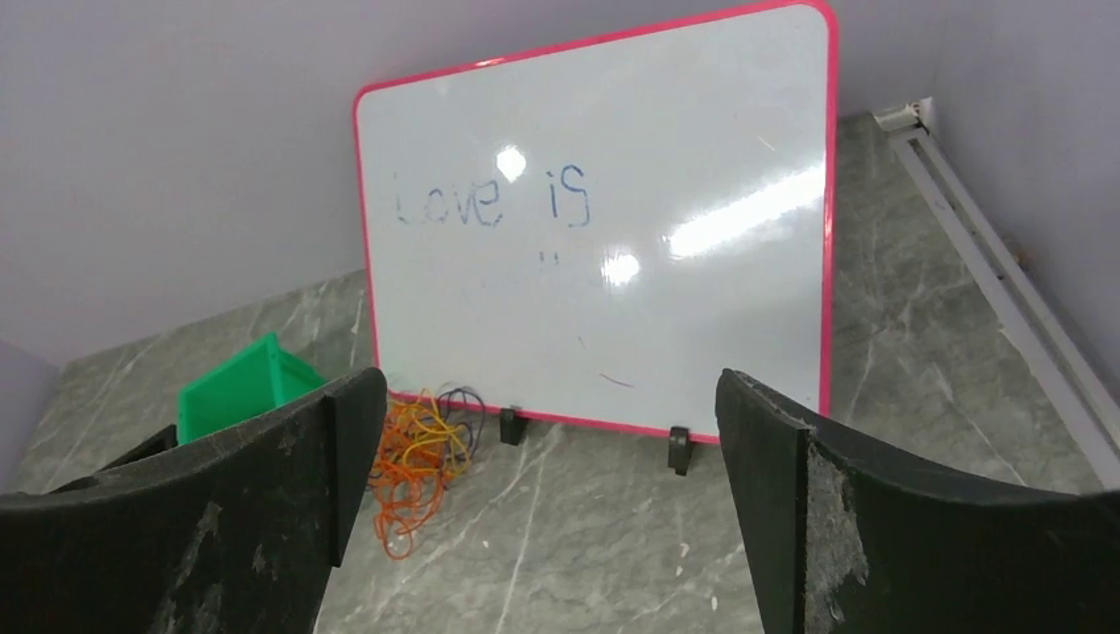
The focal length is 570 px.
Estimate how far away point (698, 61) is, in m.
0.386
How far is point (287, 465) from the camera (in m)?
0.101
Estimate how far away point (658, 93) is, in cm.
40.2
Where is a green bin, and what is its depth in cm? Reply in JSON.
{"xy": [285, 382], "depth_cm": 55.2}
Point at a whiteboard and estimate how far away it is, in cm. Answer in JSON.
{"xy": [596, 172], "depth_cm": 43.4}
